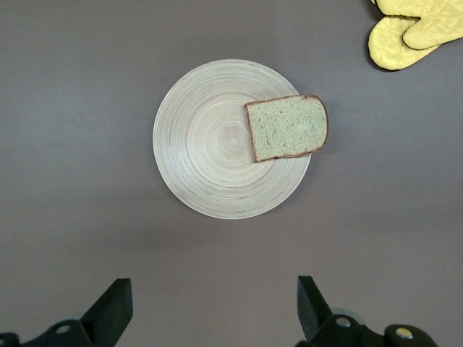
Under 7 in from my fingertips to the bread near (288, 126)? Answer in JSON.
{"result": false}

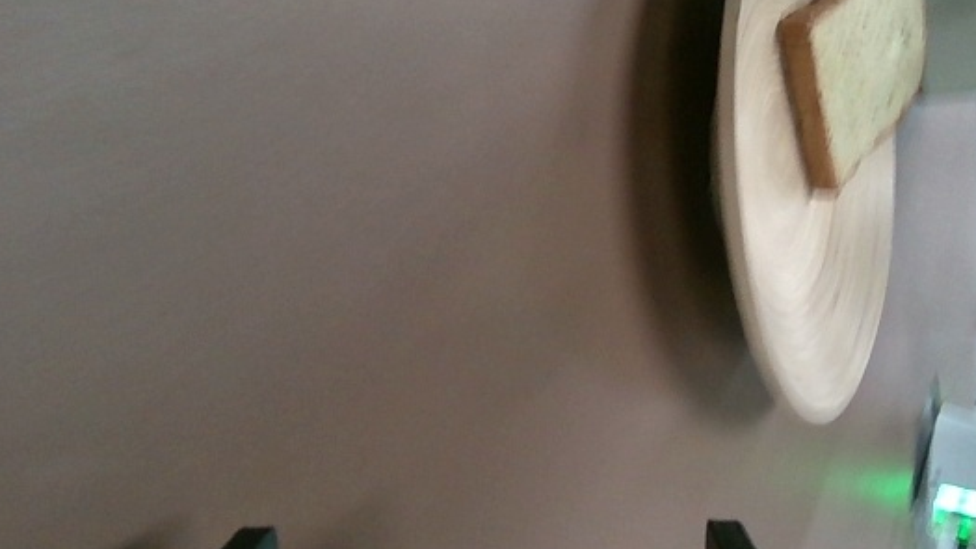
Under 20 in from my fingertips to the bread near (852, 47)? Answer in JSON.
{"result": true}

